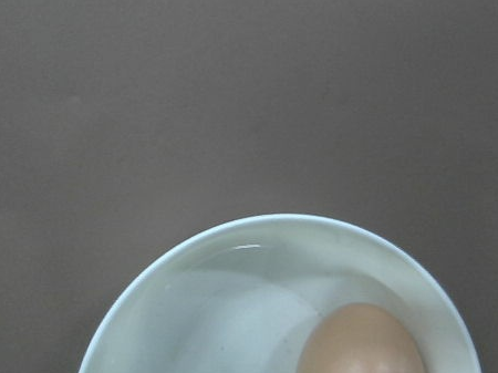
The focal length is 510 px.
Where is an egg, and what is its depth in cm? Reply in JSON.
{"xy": [362, 354], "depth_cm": 15.8}
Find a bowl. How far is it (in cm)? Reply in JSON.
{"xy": [210, 308], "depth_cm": 18.2}
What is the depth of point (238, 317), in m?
0.18
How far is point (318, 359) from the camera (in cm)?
16.5
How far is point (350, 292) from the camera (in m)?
0.18
